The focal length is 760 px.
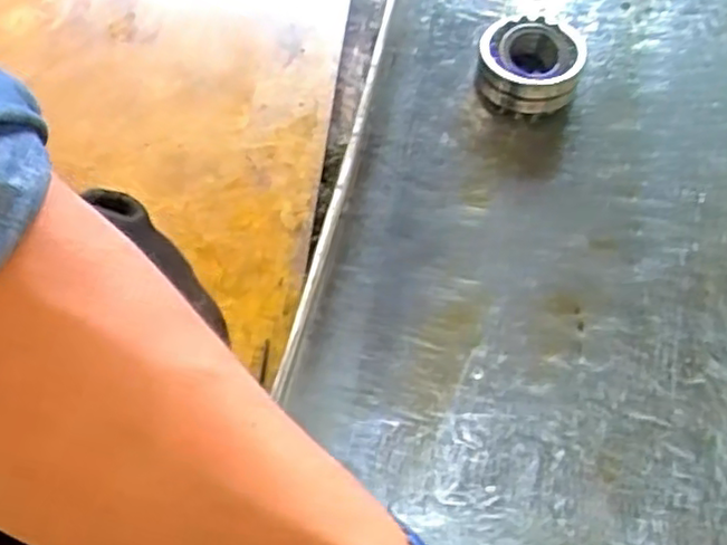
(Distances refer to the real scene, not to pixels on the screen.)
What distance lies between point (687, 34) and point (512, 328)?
0.528 meters

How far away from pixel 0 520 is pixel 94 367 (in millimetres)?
65

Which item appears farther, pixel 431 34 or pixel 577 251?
pixel 431 34

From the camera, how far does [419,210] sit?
2.646ft

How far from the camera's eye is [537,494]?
0.664m

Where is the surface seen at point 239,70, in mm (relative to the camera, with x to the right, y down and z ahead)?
(-171, -277, 1039)

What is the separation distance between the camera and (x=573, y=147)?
2.873 ft

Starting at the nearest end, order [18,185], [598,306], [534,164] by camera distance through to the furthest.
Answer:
[18,185] → [598,306] → [534,164]

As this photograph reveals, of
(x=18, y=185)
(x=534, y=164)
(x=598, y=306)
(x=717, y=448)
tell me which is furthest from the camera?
(x=534, y=164)

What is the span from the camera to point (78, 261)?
0.725ft

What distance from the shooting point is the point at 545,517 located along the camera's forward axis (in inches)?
25.65

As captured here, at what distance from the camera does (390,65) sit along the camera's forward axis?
89.7 centimetres

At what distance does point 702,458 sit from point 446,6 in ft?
1.973

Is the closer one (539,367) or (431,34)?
(539,367)

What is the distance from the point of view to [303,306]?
0.625 m

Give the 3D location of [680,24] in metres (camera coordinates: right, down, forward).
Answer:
(0.424, -0.332, 1.008)

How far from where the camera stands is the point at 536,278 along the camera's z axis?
77.8 cm

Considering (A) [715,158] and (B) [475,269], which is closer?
(B) [475,269]

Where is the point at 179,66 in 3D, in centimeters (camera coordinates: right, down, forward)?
(-25.5, -28.6, 104.7)

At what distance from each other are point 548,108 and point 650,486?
43.3 centimetres

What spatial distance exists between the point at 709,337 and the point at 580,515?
0.239m

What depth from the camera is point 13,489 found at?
0.224m

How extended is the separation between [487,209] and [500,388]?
198 millimetres
